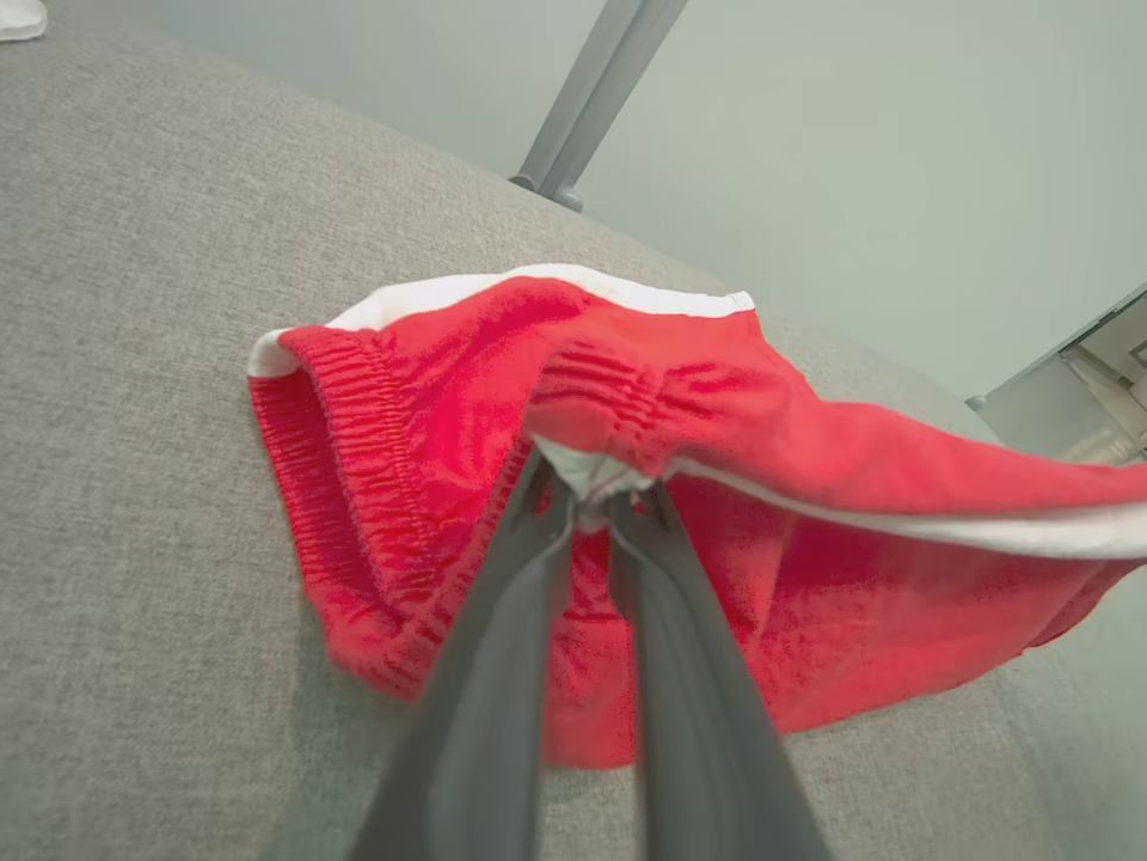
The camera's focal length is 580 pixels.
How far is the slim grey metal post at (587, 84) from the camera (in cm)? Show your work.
Real size ≈ 6.5 cm
Edge pixels: (569, 75), (622, 102)
Apparent size = √((622 - 569)² + (102 - 75)²) = 59 px
Distance = focal length · real size / apparent size = 580 · 6.5 / 59 = 63.9 cm
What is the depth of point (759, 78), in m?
0.637
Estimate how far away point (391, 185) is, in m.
0.272
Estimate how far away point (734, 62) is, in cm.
62.2
